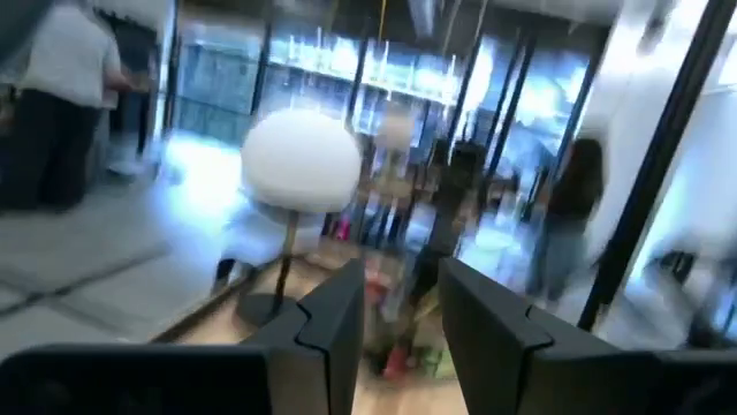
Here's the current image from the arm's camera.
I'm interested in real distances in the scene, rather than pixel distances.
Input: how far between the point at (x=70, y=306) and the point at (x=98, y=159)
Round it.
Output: Just about 2.0 metres.
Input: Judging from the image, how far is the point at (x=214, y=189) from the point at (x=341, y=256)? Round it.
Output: Approximately 3.9 metres.
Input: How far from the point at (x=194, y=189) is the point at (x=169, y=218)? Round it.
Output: Estimated: 1.1 metres.
